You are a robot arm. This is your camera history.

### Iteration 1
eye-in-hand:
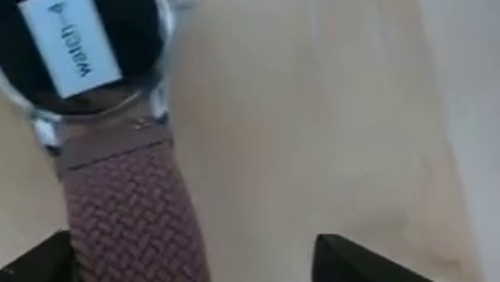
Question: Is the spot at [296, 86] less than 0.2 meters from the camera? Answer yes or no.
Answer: Yes.

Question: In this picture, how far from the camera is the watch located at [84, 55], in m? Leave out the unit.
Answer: 0.102

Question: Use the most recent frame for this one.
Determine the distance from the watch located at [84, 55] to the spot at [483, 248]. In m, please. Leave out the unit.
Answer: 0.115

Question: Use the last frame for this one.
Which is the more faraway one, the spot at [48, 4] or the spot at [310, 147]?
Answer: spot at [310, 147]


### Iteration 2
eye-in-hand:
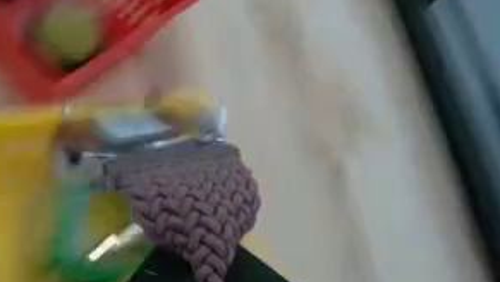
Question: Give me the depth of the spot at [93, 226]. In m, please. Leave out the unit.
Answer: 0.240

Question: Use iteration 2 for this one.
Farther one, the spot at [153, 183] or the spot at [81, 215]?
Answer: spot at [81, 215]

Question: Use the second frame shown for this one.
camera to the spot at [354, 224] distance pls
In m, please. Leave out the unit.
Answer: 0.358

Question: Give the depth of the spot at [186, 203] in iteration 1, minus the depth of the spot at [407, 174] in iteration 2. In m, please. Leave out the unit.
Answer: -0.291

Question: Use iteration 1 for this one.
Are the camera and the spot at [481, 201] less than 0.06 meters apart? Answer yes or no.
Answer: No.

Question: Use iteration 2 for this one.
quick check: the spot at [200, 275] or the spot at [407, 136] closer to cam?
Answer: spot at [200, 275]

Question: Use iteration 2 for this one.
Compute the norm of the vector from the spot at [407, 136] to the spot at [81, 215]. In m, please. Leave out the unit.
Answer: 0.256

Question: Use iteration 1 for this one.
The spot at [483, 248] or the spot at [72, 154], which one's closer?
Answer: spot at [72, 154]

